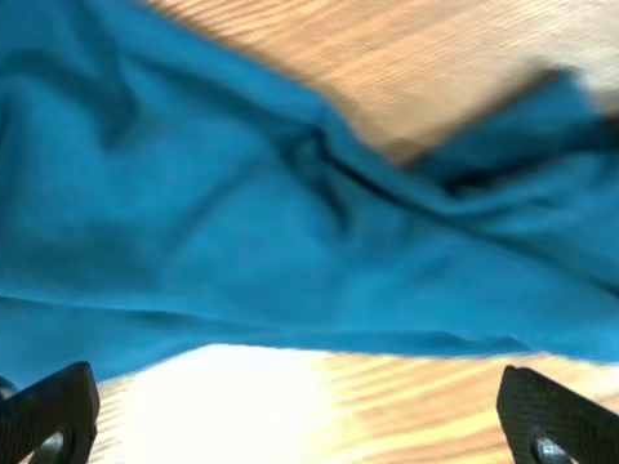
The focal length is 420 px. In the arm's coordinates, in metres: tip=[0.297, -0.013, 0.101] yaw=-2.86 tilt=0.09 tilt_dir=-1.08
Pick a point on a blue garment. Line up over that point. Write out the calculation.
Blue garment: pixel (154, 212)
Going straight down, the gripper lands at: (311, 249)
Gap right in the picture ≈ -0.067 m
Gap up in the picture ≈ 0.013 m
Picture right, in the arm's axes = (cos(yaw), sin(yaw)) = (cos(-2.86), sin(-2.86)) = (-0.961, -0.278)
Picture up, in the arm's axes = (-sin(yaw), cos(yaw)) = (0.278, -0.961)
Move = gap right × picture right + gap up × picture up = -0.067 × (-0.961, -0.278) + 0.013 × (0.278, -0.961) = (0.068, 0.006) m
Target = tip + move = (0.297, -0.013) + (0.068, 0.006) = (0.365, -0.007) m
Distance to move = √(0.068² + 0.006²) = 0.068 m
Lined up before the move (within 0.02 m)? 0.068 ≥ 0.02, so no
